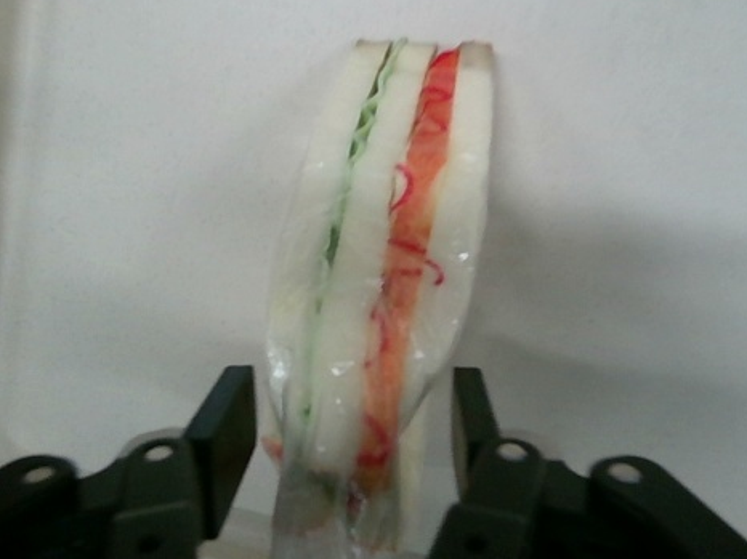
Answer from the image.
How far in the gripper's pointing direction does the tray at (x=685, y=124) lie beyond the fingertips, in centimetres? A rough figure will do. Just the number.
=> 6
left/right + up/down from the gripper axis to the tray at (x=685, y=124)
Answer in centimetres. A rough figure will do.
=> right by 11 and up by 7
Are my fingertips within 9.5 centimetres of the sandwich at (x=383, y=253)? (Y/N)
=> Y.
